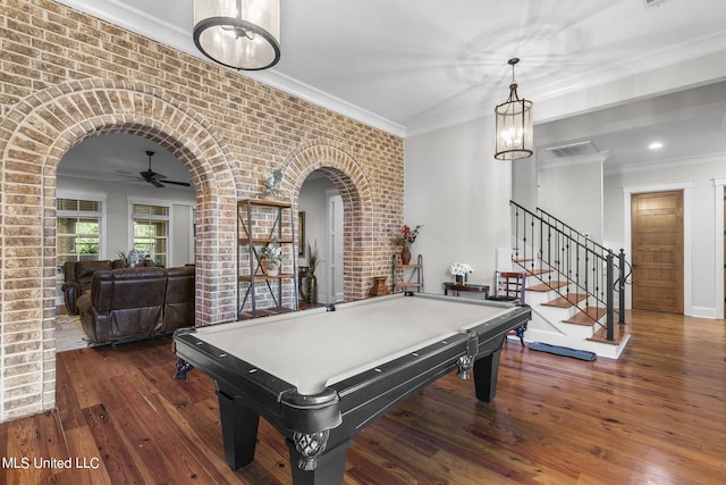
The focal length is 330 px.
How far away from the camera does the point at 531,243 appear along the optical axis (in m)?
5.37

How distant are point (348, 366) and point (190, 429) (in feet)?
5.08

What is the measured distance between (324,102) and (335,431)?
157 inches

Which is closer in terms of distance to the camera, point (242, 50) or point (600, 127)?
point (242, 50)

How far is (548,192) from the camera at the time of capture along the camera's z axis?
616 centimetres

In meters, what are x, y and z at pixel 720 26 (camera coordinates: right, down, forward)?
(3.01, -1.81, 2.80)

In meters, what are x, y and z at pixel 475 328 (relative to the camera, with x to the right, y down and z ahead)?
(0.62, 0.48, 1.83)

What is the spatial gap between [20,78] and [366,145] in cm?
354

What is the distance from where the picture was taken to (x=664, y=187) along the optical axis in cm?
611

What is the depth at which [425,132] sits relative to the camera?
5.12m

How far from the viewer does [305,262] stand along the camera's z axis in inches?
287

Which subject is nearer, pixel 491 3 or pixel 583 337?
pixel 491 3

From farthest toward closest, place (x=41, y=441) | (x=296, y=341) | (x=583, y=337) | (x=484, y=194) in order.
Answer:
(x=484, y=194), (x=583, y=337), (x=41, y=441), (x=296, y=341)

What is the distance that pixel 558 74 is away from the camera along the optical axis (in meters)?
3.63

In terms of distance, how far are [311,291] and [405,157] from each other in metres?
3.25

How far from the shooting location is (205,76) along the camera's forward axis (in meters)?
3.20

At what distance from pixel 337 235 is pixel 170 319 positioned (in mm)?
3396

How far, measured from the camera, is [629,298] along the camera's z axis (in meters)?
6.51

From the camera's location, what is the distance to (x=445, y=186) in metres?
4.90

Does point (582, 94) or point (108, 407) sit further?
point (582, 94)

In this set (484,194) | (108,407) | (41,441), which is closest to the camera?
(41,441)

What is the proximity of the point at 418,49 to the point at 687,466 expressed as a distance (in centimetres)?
357

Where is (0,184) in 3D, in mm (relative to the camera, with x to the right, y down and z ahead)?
(-2376, -379, 2180)
